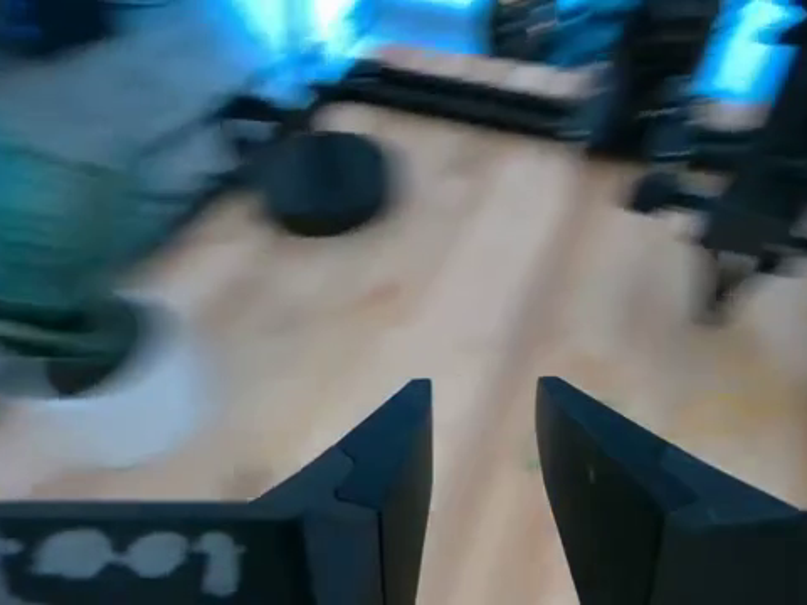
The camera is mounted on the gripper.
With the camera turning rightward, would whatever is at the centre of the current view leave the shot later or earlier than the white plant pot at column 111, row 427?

later

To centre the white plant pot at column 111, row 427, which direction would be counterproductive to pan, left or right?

right

